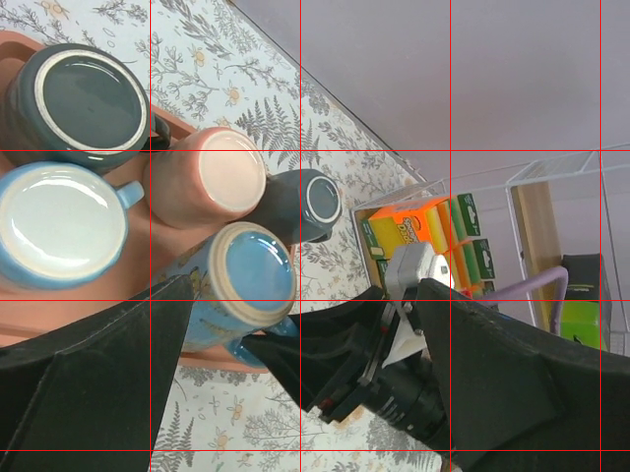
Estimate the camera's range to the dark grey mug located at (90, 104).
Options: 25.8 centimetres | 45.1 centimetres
25.8 centimetres
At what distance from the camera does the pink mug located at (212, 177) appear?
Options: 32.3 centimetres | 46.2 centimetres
32.3 centimetres
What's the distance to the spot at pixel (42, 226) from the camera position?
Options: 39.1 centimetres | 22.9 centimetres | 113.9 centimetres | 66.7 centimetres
22.9 centimetres
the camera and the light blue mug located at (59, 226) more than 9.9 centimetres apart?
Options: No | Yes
Yes
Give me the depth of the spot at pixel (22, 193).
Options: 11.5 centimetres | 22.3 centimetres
22.3 centimetres
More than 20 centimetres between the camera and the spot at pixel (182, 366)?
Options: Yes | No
Yes
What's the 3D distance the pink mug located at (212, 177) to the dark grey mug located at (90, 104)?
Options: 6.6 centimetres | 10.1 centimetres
10.1 centimetres
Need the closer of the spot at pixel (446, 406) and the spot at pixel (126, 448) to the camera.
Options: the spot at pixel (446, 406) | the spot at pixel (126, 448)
the spot at pixel (126, 448)
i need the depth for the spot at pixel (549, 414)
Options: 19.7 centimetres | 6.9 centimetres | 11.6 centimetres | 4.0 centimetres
6.9 centimetres
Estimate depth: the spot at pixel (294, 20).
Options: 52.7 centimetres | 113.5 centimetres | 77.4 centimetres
52.7 centimetres
